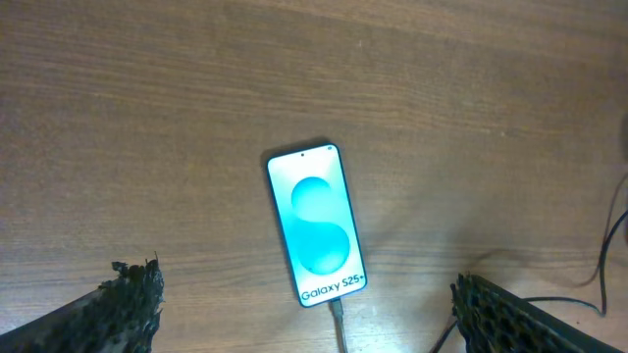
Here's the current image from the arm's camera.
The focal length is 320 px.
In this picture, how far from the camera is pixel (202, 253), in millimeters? 304 mm.
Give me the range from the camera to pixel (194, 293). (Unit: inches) 11.9 in.
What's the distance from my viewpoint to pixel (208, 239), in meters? 0.305 m.
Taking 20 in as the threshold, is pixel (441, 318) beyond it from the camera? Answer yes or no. No.
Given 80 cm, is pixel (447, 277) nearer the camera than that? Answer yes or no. Yes.
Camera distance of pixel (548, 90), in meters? 0.405 m.
